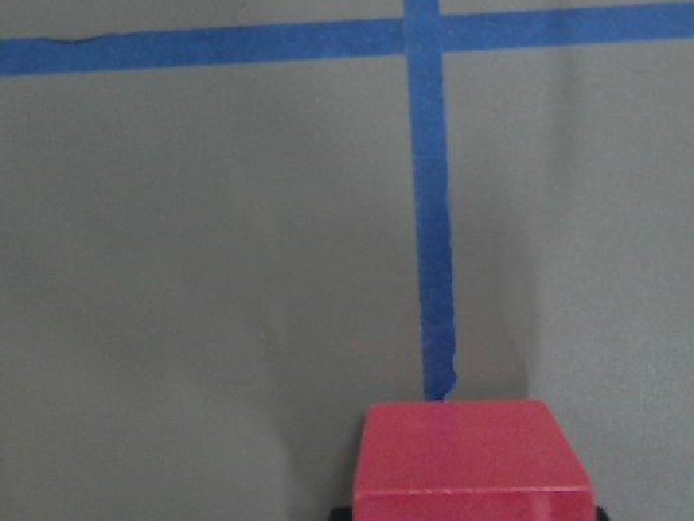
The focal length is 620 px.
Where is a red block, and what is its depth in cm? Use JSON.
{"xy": [487, 459], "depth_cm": 14.4}
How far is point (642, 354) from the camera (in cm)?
18.2
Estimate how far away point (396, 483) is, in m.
0.14
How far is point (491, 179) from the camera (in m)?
0.18
